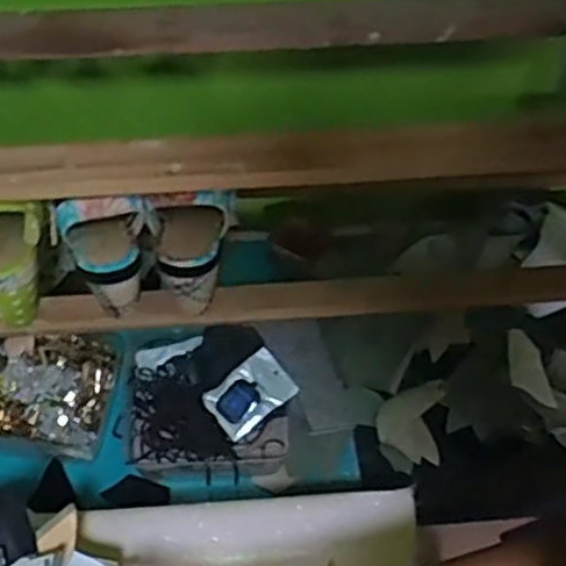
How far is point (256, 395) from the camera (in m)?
0.934
